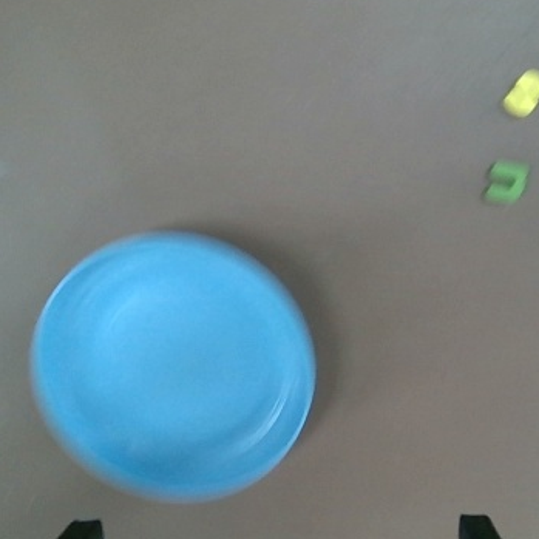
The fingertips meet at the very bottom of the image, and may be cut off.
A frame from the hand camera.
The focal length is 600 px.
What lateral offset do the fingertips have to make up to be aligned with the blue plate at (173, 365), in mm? 101 millimeters left to line up with the blue plate at (173, 365).
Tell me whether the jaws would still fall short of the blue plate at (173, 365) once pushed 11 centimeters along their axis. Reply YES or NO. YES
